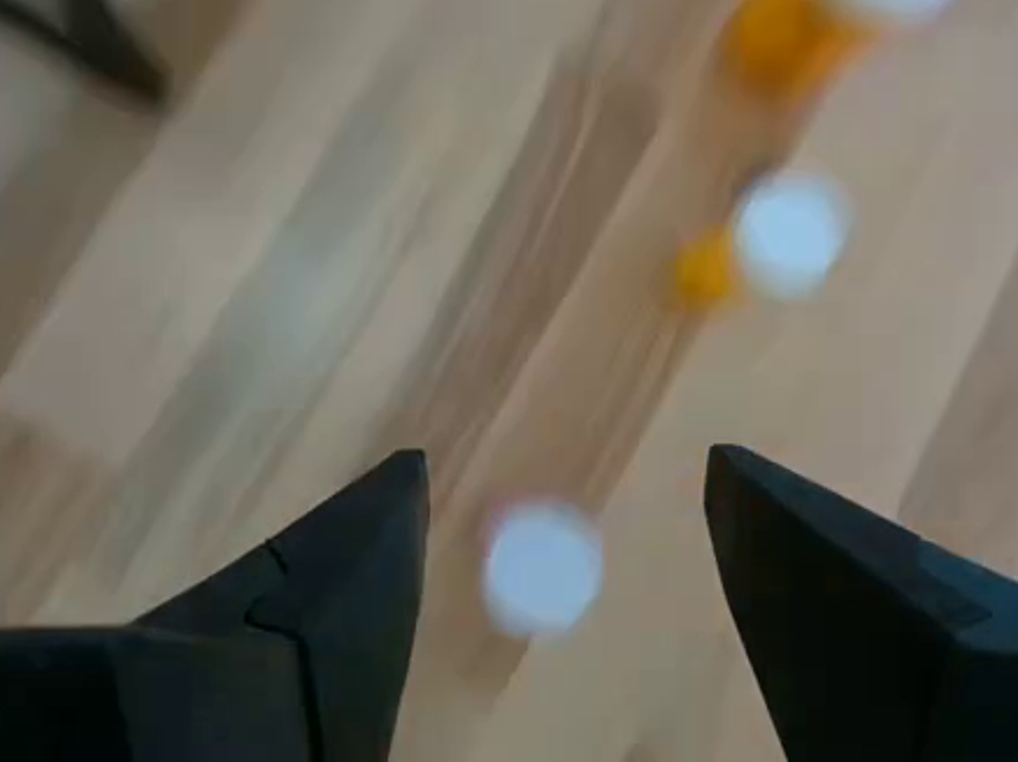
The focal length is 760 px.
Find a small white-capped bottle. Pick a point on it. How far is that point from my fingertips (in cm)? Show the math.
Where the fingertips would meet: at (568, 482), depth ≈ 11.0 cm
Small white-capped bottle: at (542, 568), depth ≈ 17.5 cm
Ahead = object depth - fingertip depth = 17.5 - 11.0 = 6.5 cm
Right of the fingertips ≈ 0.0 cm
Down from the fingertips ≈ 3.1 cm
Straight-line distance = √(ahead² + right² + down²) = √(6.5² + 0.0² + 3.1²) = 7.2 cm
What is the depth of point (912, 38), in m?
0.27
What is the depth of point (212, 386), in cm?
22.9
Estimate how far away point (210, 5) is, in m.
0.24
